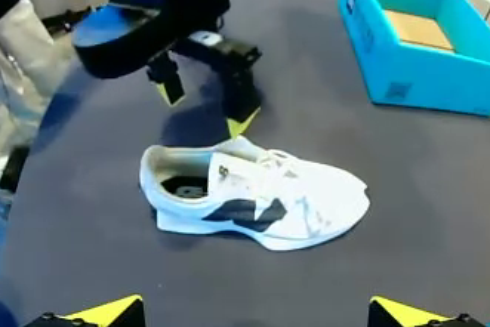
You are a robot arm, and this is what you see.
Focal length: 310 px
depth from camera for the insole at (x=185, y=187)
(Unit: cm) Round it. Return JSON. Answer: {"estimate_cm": 40}
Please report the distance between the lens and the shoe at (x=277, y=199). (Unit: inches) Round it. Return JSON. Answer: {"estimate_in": 14}
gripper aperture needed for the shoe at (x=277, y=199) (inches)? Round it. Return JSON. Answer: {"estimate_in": 4}
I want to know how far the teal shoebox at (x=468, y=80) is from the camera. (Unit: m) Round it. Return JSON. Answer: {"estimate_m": 0.45}
